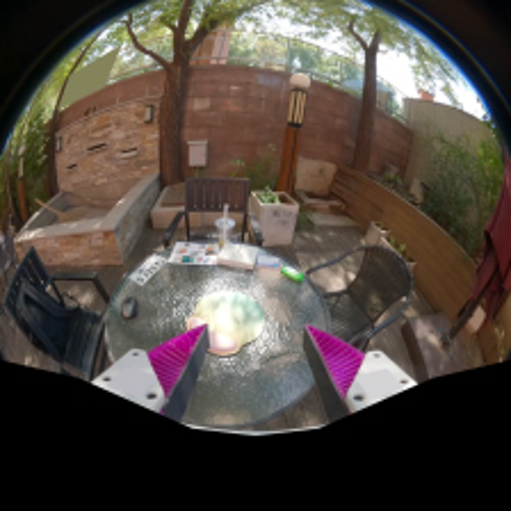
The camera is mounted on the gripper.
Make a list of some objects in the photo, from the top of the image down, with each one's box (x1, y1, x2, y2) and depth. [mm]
lamp post: [276, 73, 310, 194]; 1743 mm
black patio chair: [162, 178, 262, 246]; 1406 mm
white planter box: [249, 192, 299, 246]; 2119 mm
clear plastic cup: [214, 217, 235, 249]; 859 mm
white planter box: [365, 221, 390, 244]; 2440 mm
printed paper sheet: [169, 242, 219, 265]; 841 mm
open book: [217, 244, 258, 269]; 827 mm
black patio chair: [306, 246, 413, 351]; 985 mm
green plastic object: [281, 267, 303, 283]; 781 mm
iridescent round placemat: [187, 292, 265, 356]; 590 mm
black computer mouse: [121, 297, 137, 319]; 528 mm

